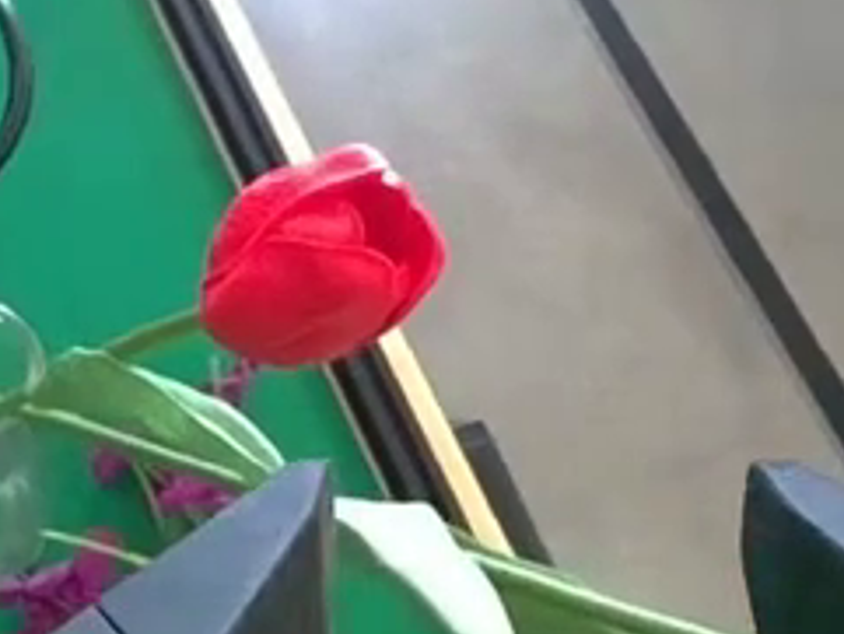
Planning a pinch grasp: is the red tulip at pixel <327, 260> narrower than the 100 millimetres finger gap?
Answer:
yes
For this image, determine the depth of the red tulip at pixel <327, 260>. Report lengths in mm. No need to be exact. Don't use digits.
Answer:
one hundred seventy-seven millimetres
